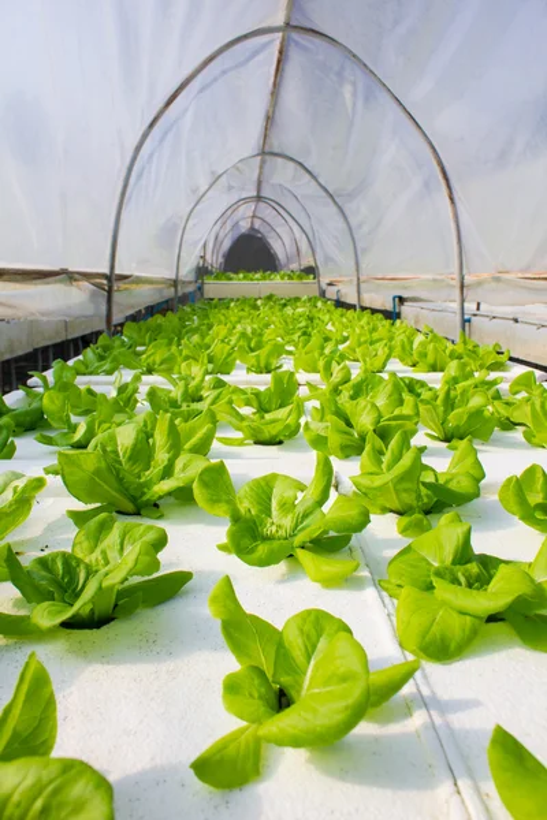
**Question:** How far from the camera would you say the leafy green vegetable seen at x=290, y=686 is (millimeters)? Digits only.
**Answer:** 918

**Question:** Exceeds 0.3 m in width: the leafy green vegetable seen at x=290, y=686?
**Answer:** Nope

